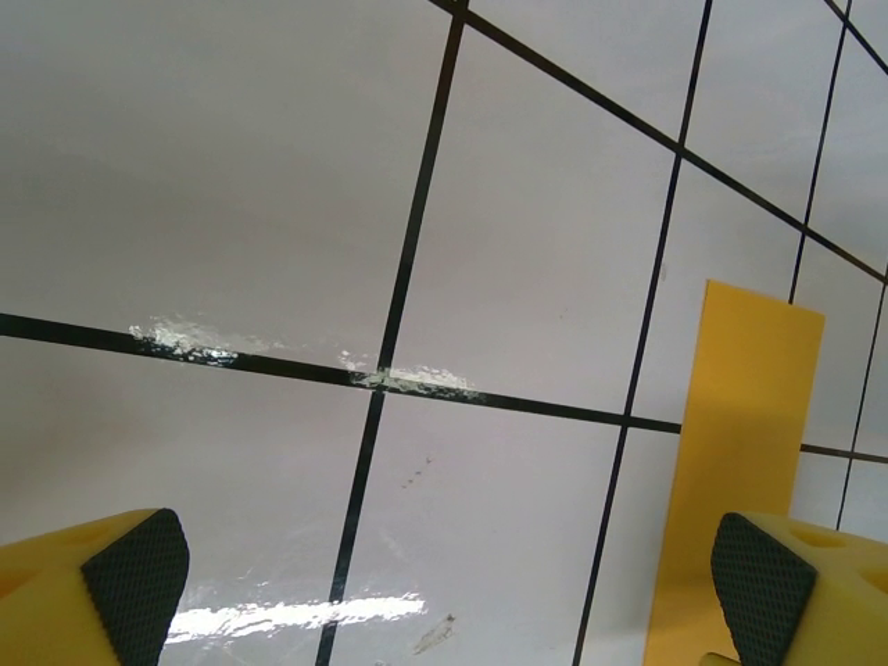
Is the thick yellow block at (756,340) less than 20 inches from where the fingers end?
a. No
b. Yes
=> b
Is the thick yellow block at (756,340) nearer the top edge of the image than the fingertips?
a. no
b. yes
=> b
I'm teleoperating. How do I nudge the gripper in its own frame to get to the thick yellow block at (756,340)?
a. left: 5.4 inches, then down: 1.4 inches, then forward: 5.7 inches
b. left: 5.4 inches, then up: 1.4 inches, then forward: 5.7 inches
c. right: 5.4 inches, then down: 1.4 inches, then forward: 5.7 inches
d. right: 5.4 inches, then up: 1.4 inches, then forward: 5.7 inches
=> c
